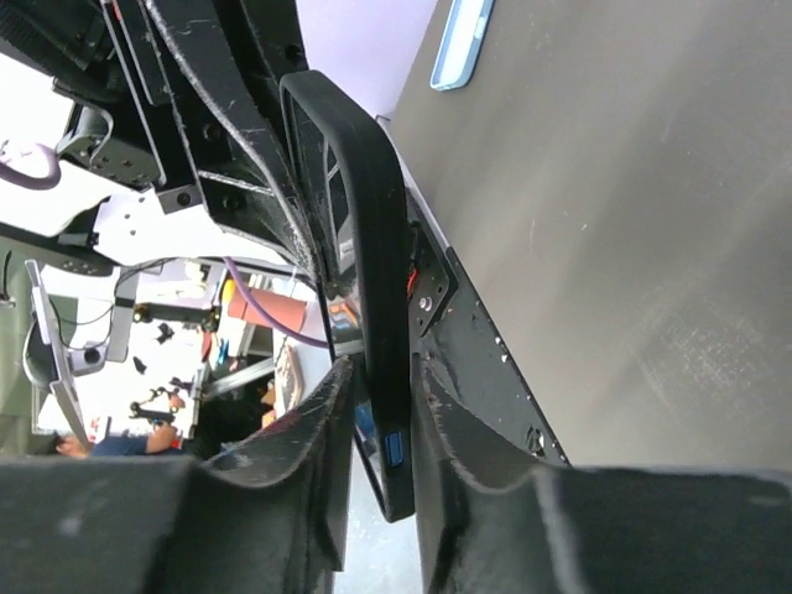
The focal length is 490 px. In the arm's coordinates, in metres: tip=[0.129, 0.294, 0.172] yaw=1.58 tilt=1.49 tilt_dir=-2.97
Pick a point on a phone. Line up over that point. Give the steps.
Phone: at (458, 64)
Going straight down, the gripper lands at: (710, 427)
Gap right in the image ≈ -0.123 m
Gap up in the image ≈ 0.398 m
Image right, in the arm's axes = (cos(yaw), sin(yaw)) = (cos(1.58), sin(1.58)) = (-0.009, 1.000)
Image up, in the arm's axes = (-sin(yaw), cos(yaw)) = (-1.000, -0.009)
Move = gap right * image right + gap up * image up = -0.123 * (-0.009, 1.000) + 0.398 * (-1.000, -0.009) = (-0.397, -0.127) m
New position = tip + move = (0.129, 0.294) + (-0.397, -0.127) = (-0.268, 0.167) m
Distance to move = sqrt((-0.397)^2 + (-0.127)^2) = 0.417 m
Lined up before moving (within 0.02 m)? 0.417 >= 0.02, so no
